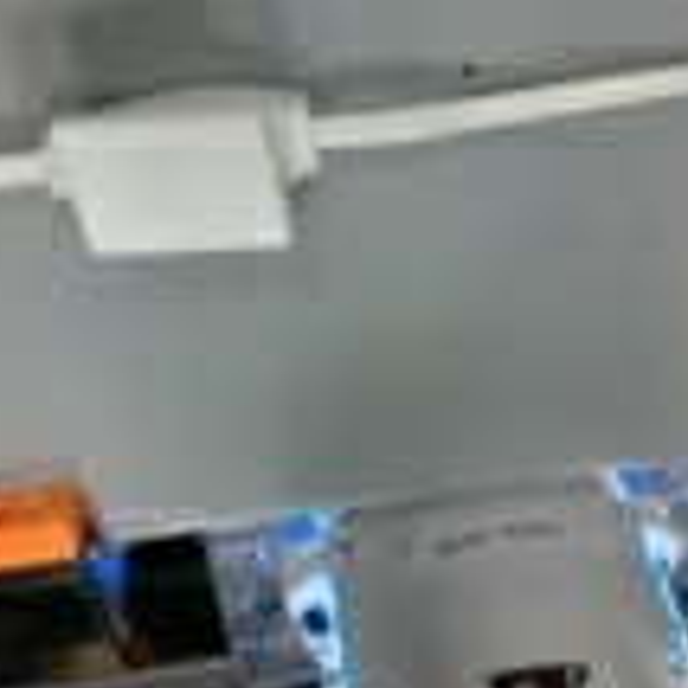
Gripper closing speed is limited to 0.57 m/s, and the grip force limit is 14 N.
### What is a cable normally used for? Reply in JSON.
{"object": "cable", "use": "carrying electrical power or signals"}

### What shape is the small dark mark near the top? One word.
Round

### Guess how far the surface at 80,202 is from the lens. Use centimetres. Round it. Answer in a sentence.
The camera sees the surface at 80,202 at a depth of 20 centimeters.

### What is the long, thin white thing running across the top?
It is a white cable.

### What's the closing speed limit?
0.57 m/s

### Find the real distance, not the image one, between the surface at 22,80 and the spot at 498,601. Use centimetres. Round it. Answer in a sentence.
The real-world distance between the surface at 22,80 and the spot at 498,601 is approximately 27 centimeters.

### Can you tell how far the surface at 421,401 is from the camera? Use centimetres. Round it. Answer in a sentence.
The surface at 421,401 is at a depth of 27 centimeters.

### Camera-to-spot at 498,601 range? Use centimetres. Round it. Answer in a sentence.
The spot at 498,601 lies at roughly 38 centimeters from the camera.

